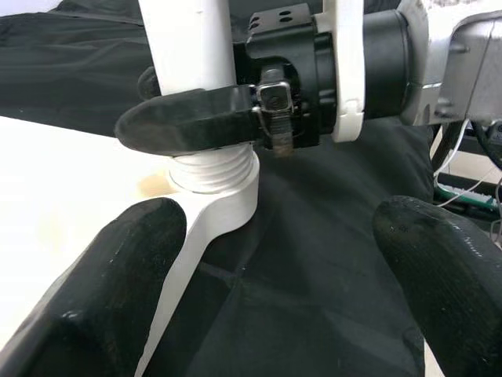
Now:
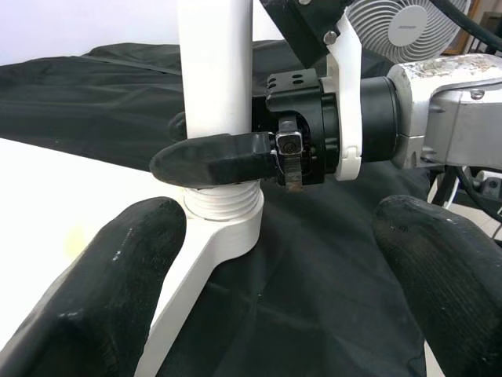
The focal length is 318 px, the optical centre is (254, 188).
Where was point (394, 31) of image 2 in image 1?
out of view
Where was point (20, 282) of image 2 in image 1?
out of view
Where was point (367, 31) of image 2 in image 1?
out of view
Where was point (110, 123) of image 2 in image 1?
[81, 87]
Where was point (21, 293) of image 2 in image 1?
out of view
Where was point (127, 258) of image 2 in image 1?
on the gripper
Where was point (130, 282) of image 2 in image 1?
on the gripper
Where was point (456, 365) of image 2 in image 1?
on the gripper
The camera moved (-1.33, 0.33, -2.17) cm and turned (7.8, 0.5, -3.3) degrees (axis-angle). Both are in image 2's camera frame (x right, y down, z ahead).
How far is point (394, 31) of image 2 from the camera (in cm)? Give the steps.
Match in image 1: out of view, so can't triangulate
Depth ≈ 51.1 cm
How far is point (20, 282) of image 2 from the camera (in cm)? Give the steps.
Match in image 1: out of view, so can't triangulate
Depth ≈ 16.7 cm
